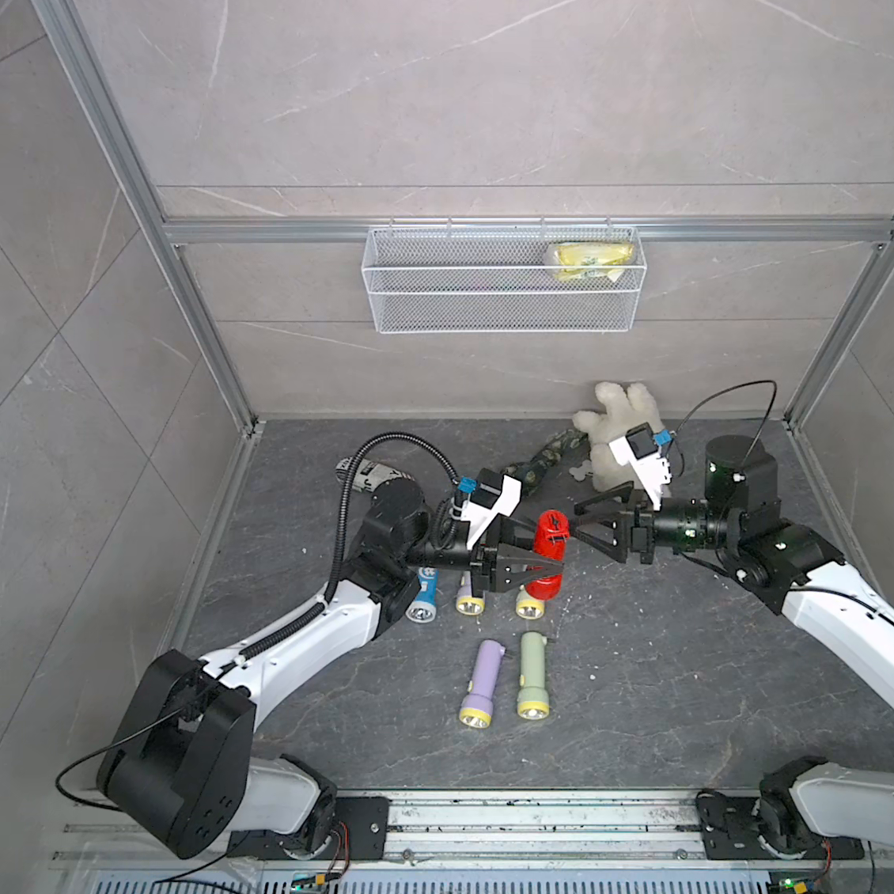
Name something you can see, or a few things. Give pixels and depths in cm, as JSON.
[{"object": "lower purple flashlight", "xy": [475, 713], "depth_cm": 81.9}, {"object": "lower green flashlight", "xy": [532, 701], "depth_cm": 82.1}, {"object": "white wire mesh basket", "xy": [543, 278], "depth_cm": 91.5}, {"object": "yellow packet in basket", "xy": [574, 262], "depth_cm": 86.8}]
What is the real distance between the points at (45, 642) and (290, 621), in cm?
44.1
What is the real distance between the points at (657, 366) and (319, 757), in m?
0.914
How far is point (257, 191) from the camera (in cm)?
90.4
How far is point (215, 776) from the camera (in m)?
0.421
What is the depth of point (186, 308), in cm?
102.3
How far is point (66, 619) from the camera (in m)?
0.764
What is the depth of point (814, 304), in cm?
105.6
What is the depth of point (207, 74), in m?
0.780
